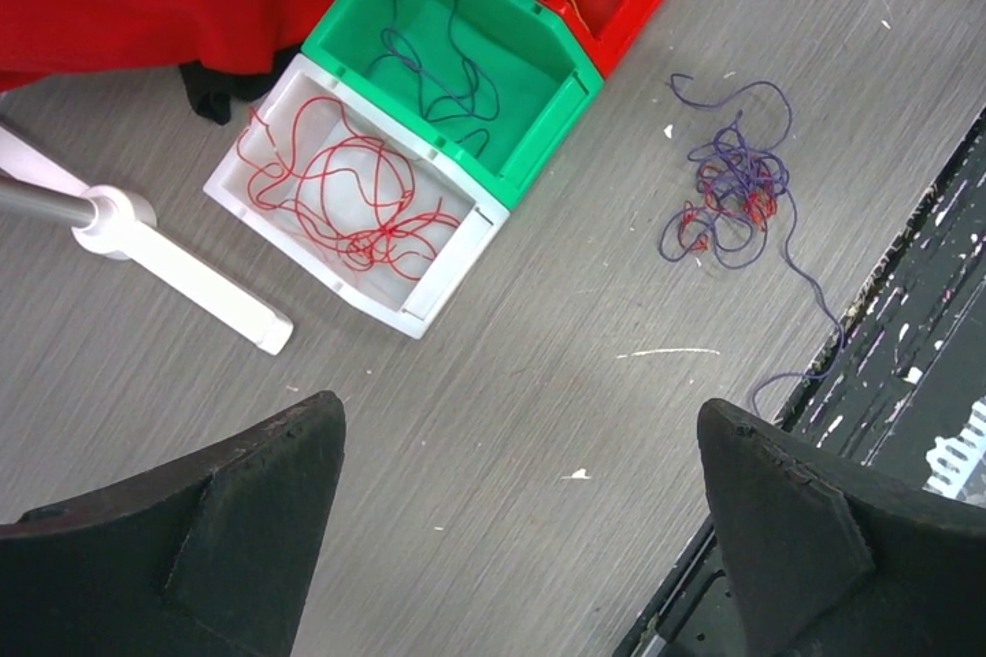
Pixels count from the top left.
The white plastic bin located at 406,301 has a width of 11.9 centimetres.
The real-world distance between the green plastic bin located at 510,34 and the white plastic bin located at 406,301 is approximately 21.8 centimetres.
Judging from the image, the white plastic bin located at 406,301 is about 18.4 centimetres long.
